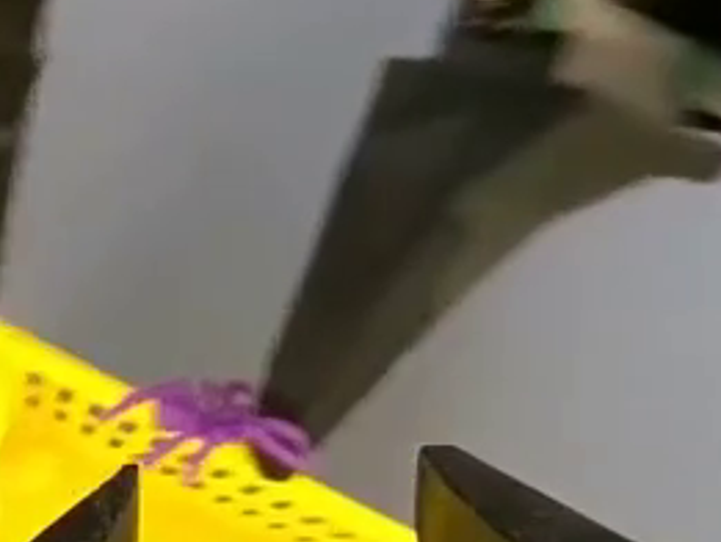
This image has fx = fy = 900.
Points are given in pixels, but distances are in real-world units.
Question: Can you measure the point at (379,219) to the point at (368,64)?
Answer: 0.120 metres

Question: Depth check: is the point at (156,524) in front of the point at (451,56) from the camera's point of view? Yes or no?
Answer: no

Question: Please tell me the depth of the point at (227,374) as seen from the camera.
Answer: 0.227 metres

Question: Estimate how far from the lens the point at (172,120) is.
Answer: 0.235 metres

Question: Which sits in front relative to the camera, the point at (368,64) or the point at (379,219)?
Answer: the point at (379,219)

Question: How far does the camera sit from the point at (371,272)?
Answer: 0.140 metres

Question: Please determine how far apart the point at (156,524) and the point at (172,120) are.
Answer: 0.104 metres

